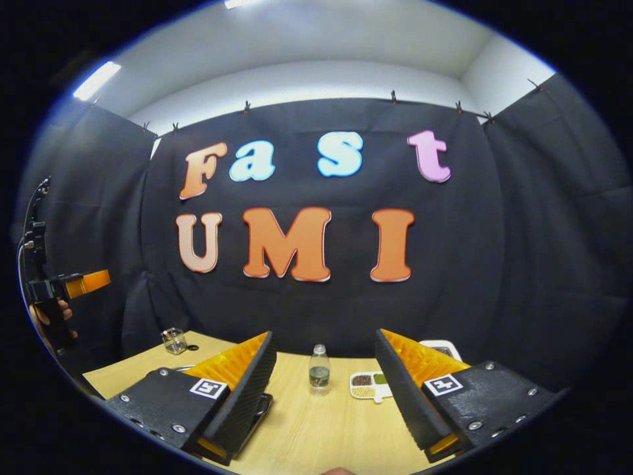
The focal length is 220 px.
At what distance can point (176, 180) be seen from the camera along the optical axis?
86.2cm

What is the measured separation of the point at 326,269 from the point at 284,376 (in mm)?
484

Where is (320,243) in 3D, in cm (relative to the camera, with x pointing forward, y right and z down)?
(78.7, 1.6, 2.7)

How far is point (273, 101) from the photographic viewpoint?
0.926 meters

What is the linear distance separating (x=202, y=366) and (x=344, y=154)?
86.1 cm

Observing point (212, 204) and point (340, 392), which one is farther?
point (212, 204)

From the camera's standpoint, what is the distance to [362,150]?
786 mm

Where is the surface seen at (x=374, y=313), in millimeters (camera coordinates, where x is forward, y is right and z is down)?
(761, 227, 337)

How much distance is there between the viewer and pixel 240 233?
2.692 ft

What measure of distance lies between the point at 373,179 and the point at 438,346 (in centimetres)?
71.2

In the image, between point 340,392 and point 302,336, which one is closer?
point 340,392

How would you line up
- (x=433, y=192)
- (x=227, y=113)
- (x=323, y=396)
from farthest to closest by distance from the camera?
(x=227, y=113) > (x=433, y=192) > (x=323, y=396)

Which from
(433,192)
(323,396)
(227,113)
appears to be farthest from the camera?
(227,113)

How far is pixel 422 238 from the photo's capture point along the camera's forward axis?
75.0 cm

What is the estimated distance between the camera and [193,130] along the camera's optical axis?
877mm

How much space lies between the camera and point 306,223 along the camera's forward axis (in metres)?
0.794

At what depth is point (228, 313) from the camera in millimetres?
821

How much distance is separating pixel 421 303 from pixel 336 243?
0.446 metres

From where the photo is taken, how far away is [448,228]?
2.420ft

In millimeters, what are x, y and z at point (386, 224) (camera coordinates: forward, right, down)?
(760, 264, -56)

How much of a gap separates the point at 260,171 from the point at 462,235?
90.1 cm

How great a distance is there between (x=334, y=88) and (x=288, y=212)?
2.747ft
